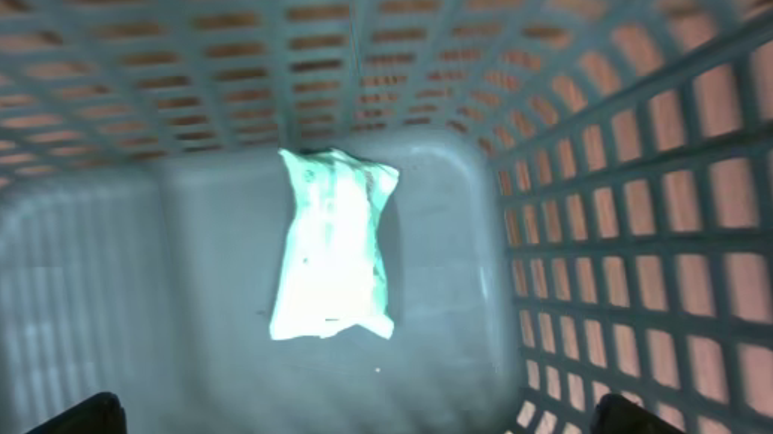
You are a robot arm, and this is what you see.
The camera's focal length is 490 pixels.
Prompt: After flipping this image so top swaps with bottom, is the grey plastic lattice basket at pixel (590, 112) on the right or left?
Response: Right

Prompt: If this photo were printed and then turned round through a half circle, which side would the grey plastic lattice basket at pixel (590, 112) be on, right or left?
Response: Left

